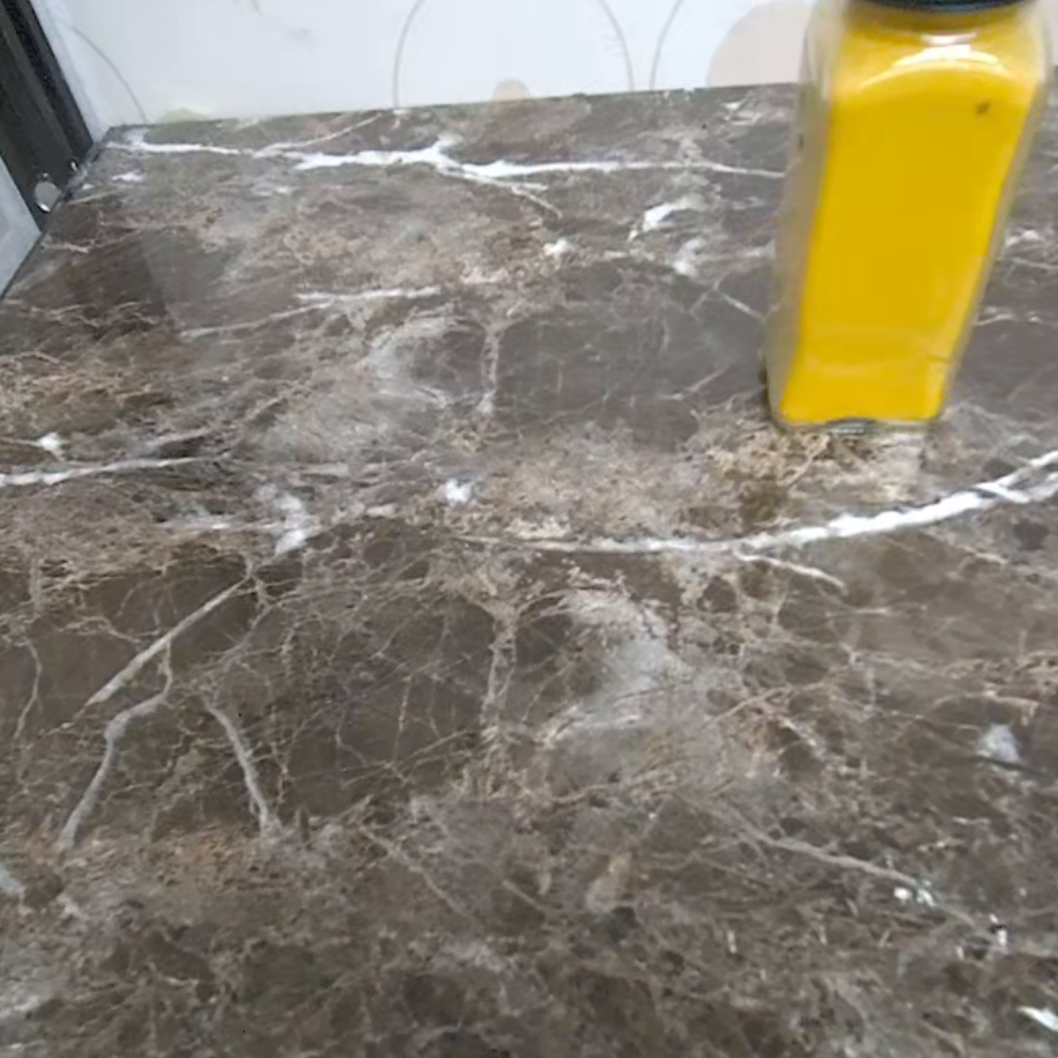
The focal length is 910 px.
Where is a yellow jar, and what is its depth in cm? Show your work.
Location: (908, 230)
Edge pixels: (800, 109), (1027, 150)
Apparent size = sqrt((1027 - 800)**2 + (150 - 109)**2) = 231 px
Actual size ~ 4.4 cm
Distance from the camera = focal length * actual size / apparent size = 910 * 4.4 / 231 = 17.3 cm
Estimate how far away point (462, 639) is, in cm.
21.3
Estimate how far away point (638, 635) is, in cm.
20.8
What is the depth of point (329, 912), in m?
0.179
